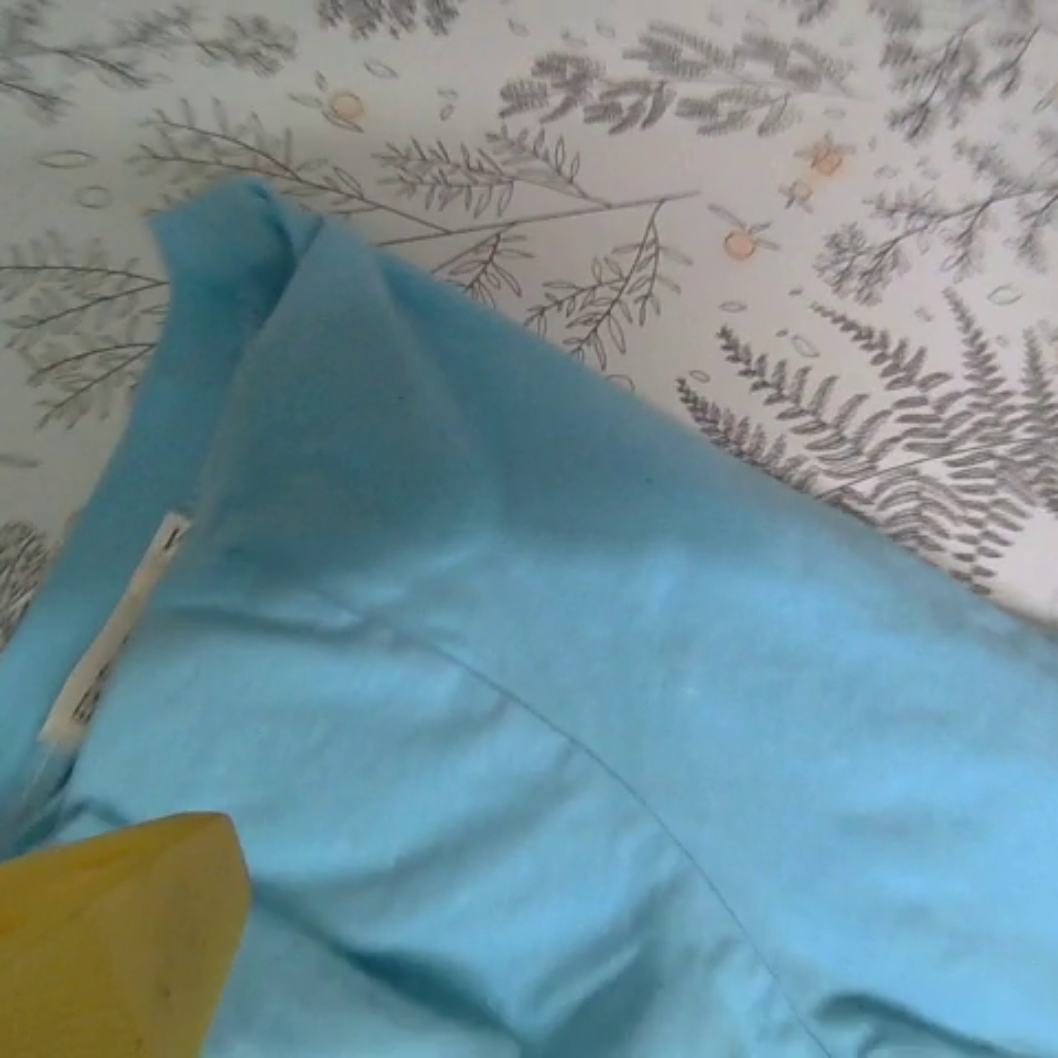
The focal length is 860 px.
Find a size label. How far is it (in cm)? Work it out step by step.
Position in the image: (65, 728)
Endpoints: (55, 746), (172, 514)
Size in pixels = √((172 - 55)² + (746 - 514)²) = 260 px
True size ≈ 5.1 cm
Depth = focal length × true size / size in pixels = 860 × 5.1 / 260 = 16.9 cm
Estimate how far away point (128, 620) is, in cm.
17.7
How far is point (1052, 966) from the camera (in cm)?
20.6
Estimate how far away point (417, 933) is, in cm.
16.7
